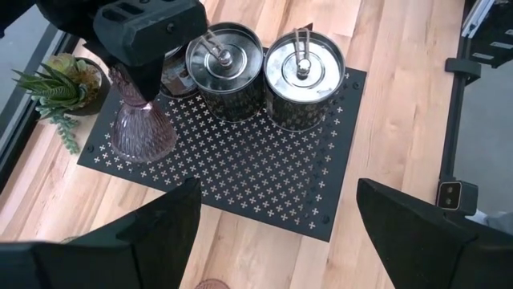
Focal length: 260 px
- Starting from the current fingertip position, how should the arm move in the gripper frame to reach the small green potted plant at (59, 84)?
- It's 31 centimetres left, 1 centimetre up and 30 centimetres forward.
